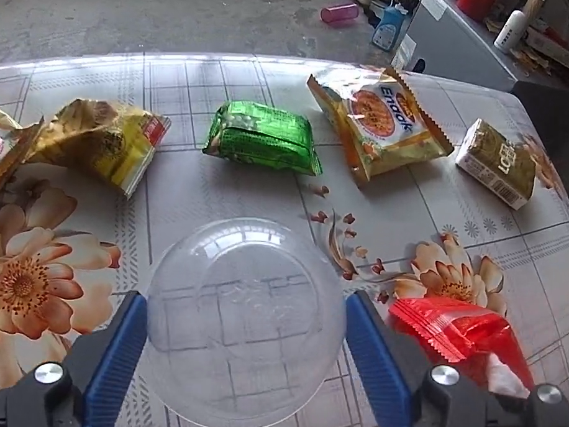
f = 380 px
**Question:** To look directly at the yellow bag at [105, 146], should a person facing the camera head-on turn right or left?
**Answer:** right

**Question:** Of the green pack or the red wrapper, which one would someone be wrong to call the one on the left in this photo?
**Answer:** the red wrapper

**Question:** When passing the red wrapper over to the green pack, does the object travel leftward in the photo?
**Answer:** yes

